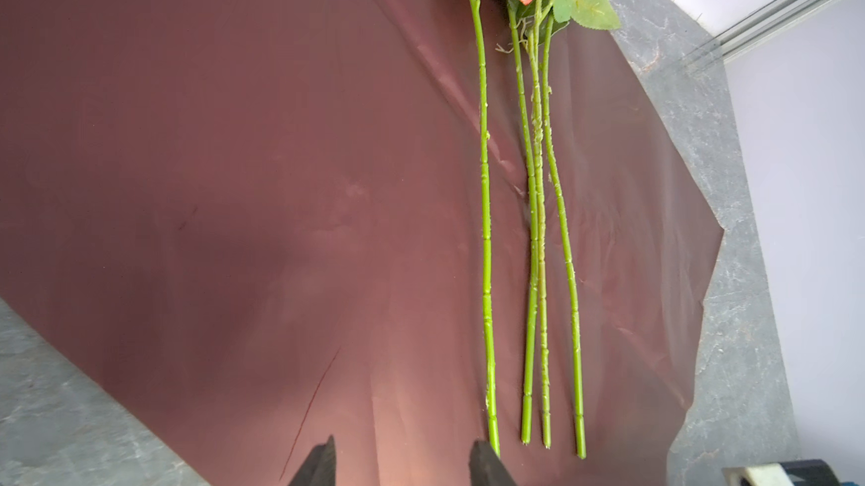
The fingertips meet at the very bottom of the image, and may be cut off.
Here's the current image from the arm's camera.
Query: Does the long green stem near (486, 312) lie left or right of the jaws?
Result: right
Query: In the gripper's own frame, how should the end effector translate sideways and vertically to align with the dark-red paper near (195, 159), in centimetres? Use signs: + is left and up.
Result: +9.7, +6.0
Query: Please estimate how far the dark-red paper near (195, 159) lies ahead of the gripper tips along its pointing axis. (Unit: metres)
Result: 0.114
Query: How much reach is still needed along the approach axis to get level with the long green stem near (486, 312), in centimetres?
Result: 13.6
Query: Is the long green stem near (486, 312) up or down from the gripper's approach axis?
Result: down
